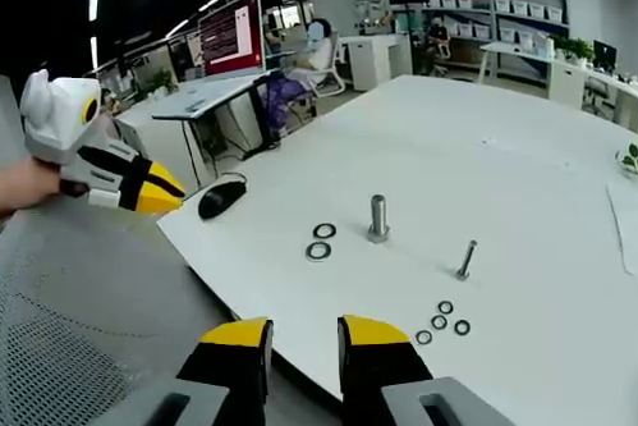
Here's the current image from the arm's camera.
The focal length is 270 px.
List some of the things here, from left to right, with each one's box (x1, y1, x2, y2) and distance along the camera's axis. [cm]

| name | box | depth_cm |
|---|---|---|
| black computer mouse | [198, 182, 247, 220] | 51.1 |
| large metal bolt | [367, 194, 390, 243] | 35.3 |
| metal washer | [454, 320, 471, 336] | 22.6 |
| white storage bin | [458, 23, 473, 37] | 354.5 |

